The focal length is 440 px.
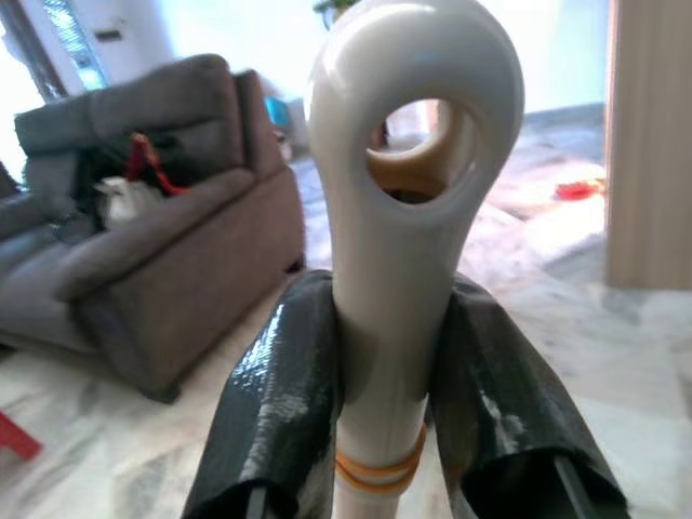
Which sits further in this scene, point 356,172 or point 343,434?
point 343,434

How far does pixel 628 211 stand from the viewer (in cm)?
117.7

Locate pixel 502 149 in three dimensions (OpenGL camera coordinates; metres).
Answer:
(0.023, 0.016, -0.066)

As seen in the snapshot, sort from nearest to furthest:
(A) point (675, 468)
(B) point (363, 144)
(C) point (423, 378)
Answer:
(B) point (363, 144) → (C) point (423, 378) → (A) point (675, 468)

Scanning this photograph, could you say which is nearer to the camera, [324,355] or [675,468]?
[324,355]

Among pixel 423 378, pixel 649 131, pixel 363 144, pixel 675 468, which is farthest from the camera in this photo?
pixel 649 131

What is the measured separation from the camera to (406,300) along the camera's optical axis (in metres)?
0.07

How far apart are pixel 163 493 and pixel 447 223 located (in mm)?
1230

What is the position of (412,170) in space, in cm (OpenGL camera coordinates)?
(1.0, 1.5, -7.5)

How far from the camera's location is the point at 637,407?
0.95m

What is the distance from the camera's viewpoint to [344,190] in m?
0.06

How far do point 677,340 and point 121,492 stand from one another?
4.660 ft

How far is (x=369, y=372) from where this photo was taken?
8.2cm

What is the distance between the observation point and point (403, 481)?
0.11 metres

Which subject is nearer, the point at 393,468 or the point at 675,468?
the point at 393,468

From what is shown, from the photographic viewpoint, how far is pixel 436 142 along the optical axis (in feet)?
0.24

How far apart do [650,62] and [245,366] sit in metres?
1.25

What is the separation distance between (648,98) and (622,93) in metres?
0.06

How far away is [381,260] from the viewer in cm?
6.6

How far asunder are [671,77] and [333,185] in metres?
1.24

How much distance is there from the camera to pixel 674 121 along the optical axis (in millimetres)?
1029

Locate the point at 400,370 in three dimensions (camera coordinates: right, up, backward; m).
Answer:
(0.009, -0.021, -0.081)

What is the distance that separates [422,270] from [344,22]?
3.8 centimetres
